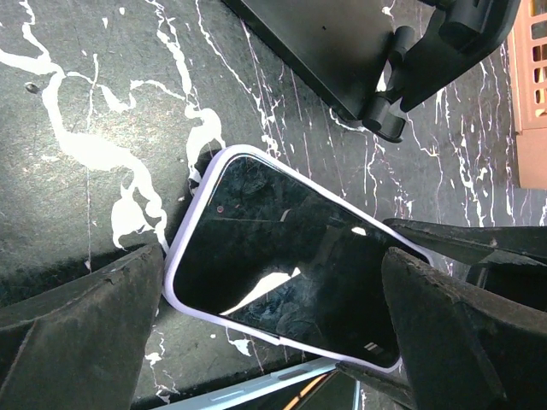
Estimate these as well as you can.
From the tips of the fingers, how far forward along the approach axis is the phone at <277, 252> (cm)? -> The remaining forward travel before the fingers are even with the phone at <277, 252> is 1.1 cm.
